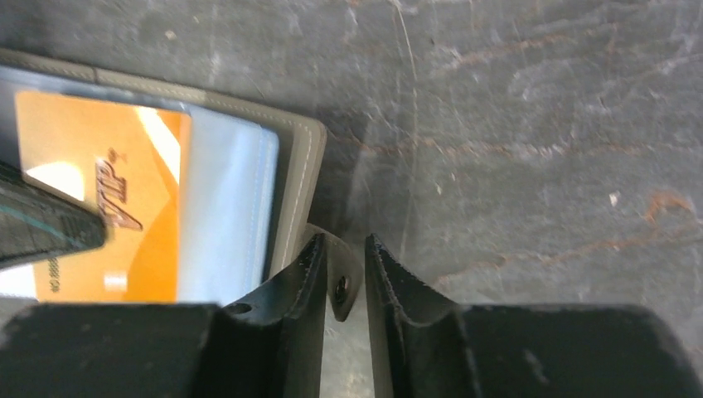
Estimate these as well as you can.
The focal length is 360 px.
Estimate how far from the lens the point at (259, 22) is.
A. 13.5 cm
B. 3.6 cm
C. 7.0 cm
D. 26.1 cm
A.
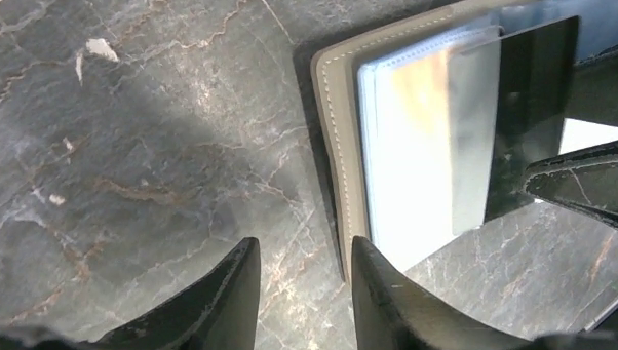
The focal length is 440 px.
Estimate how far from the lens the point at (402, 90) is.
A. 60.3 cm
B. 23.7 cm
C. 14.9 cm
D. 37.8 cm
C.
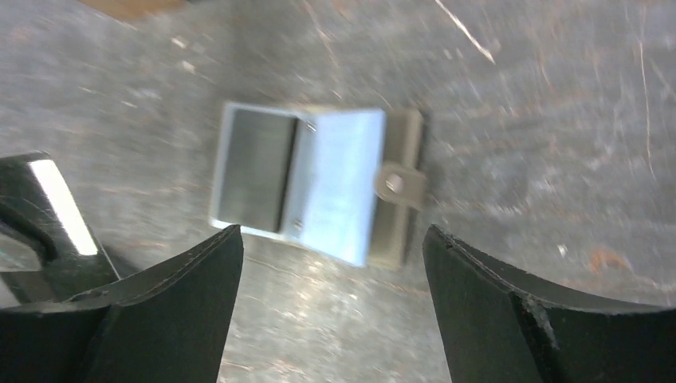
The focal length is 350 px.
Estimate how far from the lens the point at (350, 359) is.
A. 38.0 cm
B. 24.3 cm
B.
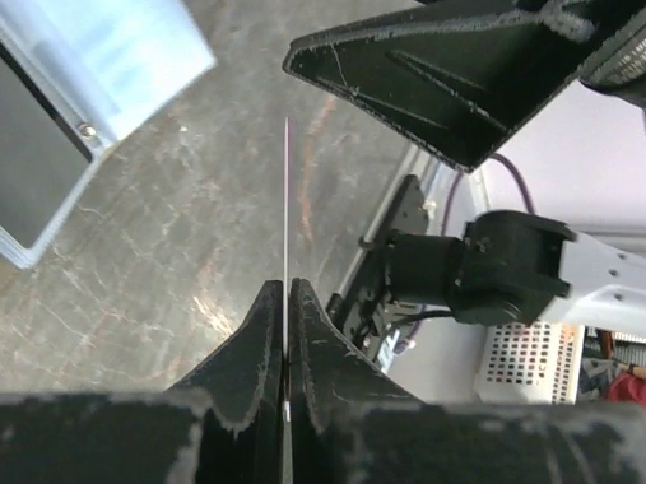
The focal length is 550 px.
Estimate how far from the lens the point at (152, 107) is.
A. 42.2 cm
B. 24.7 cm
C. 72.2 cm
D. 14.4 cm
B.
